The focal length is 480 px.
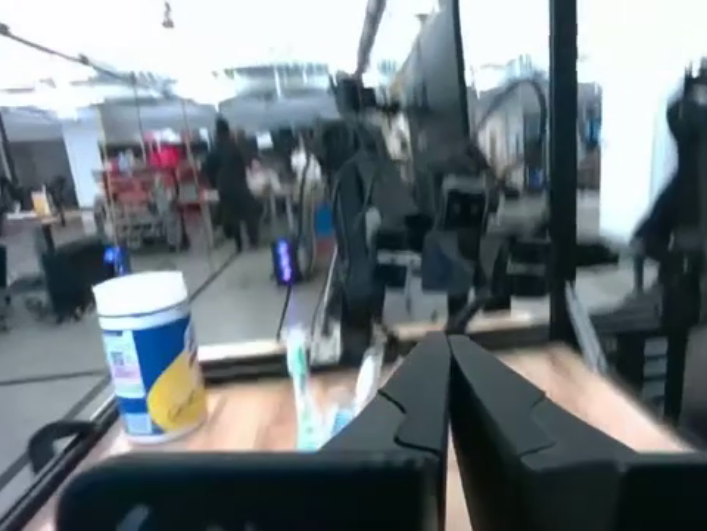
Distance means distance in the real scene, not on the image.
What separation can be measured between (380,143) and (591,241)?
86.1 cm

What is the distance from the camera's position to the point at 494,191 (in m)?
0.52

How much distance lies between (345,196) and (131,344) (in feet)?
1.18

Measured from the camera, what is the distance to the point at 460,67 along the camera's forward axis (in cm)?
114.5

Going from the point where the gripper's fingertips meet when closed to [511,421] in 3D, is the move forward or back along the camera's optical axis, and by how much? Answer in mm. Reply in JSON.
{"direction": "back", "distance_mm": 43}

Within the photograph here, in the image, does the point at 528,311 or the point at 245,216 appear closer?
the point at 528,311

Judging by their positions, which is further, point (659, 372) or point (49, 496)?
point (659, 372)

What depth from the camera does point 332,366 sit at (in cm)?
88.4

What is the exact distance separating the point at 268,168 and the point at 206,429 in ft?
15.64

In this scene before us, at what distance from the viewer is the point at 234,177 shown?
5.27m

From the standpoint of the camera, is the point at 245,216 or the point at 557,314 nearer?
the point at 557,314

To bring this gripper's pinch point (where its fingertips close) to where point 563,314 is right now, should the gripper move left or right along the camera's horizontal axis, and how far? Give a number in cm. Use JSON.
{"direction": "right", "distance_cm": 37.7}

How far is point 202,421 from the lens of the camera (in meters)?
0.74

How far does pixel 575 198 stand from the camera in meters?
0.81

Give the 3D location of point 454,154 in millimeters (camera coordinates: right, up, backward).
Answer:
(267, 293, -1240)

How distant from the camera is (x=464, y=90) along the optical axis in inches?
45.27

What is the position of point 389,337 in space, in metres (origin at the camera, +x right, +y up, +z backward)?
(0.072, -0.140, -0.932)

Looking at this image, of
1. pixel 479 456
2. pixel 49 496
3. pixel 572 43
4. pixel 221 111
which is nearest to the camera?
pixel 479 456

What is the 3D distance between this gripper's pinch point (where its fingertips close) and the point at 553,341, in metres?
0.87

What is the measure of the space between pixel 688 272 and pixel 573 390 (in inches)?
15.93

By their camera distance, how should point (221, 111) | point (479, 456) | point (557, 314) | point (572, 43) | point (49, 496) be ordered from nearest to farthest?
1. point (479, 456)
2. point (49, 496)
3. point (572, 43)
4. point (557, 314)
5. point (221, 111)

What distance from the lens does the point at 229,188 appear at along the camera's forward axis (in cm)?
528.7

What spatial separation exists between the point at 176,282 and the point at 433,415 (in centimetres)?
69.0

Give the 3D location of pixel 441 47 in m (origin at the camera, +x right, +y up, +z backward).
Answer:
(0.228, 0.563, -1.221)

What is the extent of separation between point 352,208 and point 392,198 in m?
0.13

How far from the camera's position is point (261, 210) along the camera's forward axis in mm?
5317

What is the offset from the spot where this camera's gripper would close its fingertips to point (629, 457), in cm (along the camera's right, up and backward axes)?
(0.0, 0.5, 7.3)
